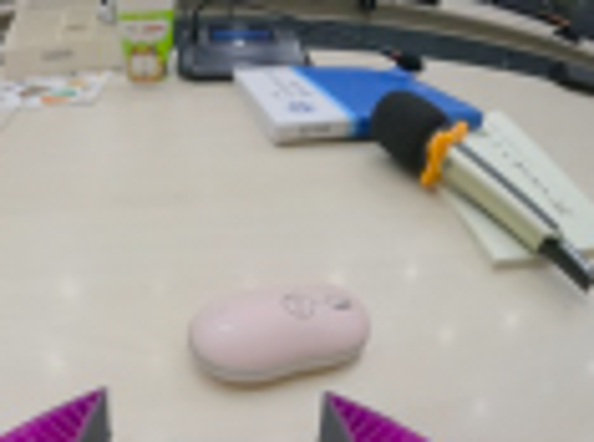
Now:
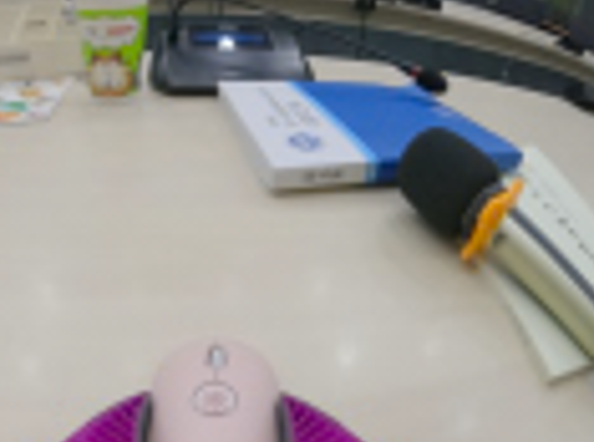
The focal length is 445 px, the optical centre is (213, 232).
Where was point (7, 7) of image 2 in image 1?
[48, 12]
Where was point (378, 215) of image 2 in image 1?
[358, 159]
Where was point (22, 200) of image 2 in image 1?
[86, 154]
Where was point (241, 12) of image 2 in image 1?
[251, 14]
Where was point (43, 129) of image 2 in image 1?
[93, 108]
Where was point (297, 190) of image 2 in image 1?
[295, 142]
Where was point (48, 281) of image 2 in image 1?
[114, 201]
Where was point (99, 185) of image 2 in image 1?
[144, 143]
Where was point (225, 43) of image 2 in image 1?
[238, 39]
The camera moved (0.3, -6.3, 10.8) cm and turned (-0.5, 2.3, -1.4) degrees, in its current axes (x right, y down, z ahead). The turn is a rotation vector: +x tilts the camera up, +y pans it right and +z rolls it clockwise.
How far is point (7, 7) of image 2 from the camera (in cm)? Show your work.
Match in image 1: (48, 12)
Lens distortion: too large to triangulate
Depth by eye ≈ 55.9 cm
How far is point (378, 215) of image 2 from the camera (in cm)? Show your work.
Match in image 1: (358, 159)
Lens distortion: too large to triangulate
Depth by eye ≈ 33.7 cm
